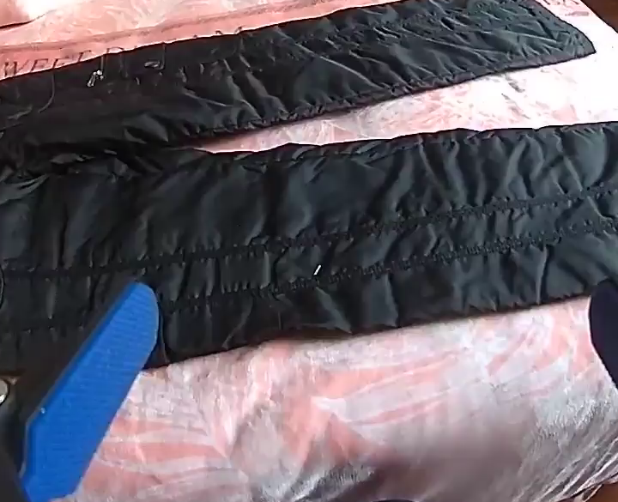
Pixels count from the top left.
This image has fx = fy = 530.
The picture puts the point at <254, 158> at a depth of 507 mm.
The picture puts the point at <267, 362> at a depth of 389 mm.
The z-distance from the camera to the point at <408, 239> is 436 mm.
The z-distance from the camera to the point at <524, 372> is 364 mm.
